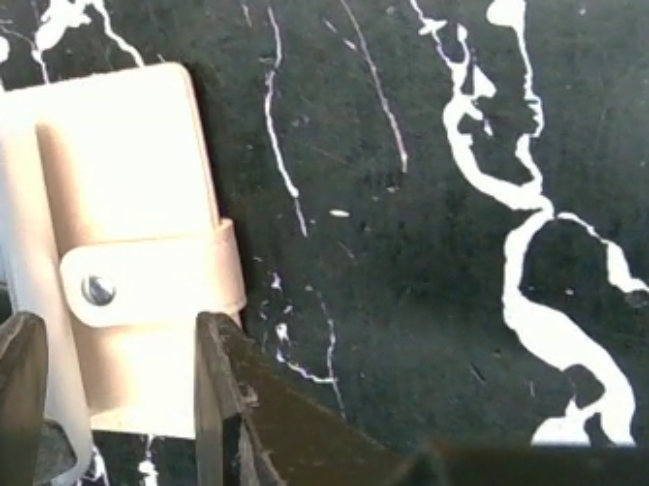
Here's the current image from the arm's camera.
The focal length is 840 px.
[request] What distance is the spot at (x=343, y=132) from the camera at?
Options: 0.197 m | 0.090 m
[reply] 0.197 m
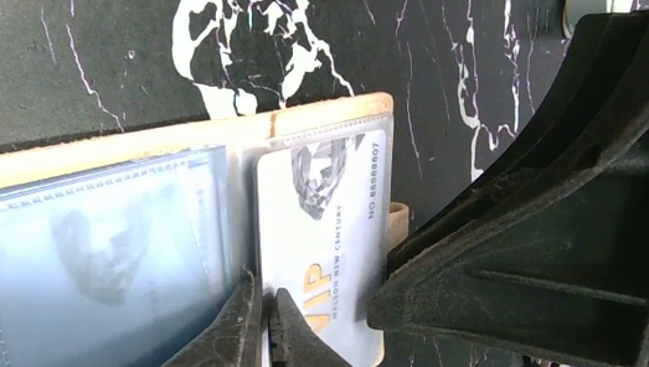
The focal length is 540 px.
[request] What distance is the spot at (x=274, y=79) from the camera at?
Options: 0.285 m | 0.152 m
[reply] 0.152 m
